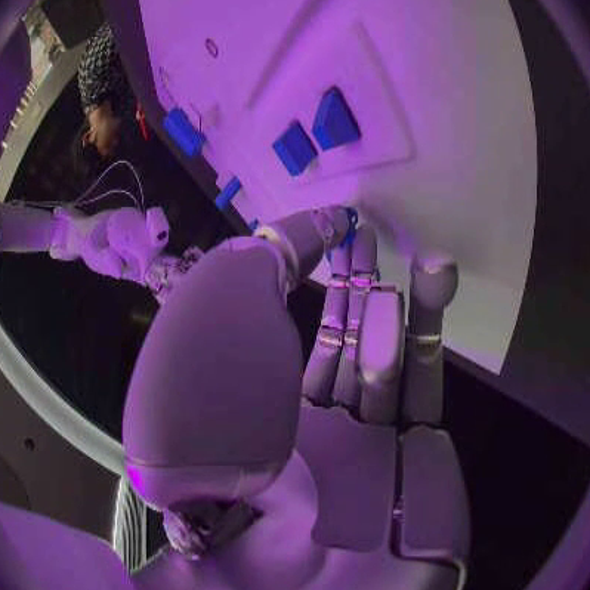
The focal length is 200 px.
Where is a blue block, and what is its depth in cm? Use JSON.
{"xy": [334, 124], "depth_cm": 7.5}
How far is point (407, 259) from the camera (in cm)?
12.5
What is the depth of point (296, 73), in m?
0.080
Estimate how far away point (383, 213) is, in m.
0.115
